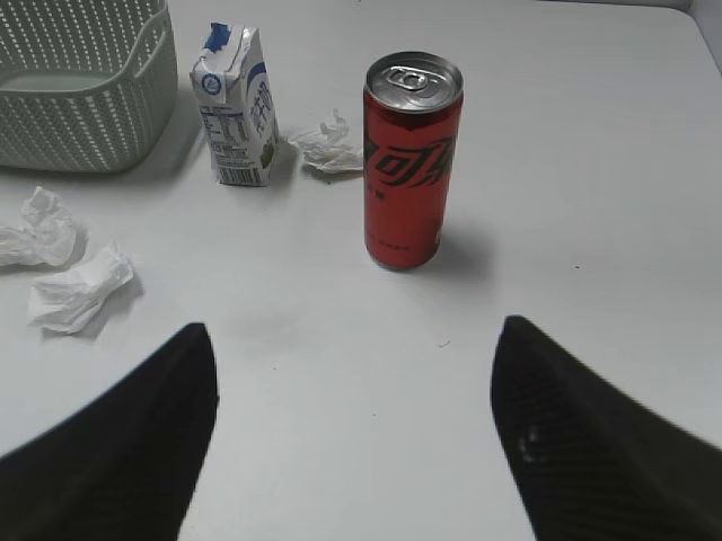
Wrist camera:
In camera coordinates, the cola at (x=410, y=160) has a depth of 31.6 centimeters.
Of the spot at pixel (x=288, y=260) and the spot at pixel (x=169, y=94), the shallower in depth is the spot at pixel (x=288, y=260).
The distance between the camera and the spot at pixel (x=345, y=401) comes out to 34.0 centimeters.
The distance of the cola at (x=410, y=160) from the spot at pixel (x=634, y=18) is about 43.9 centimeters.
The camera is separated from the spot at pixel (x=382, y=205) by 35.4 centimeters.
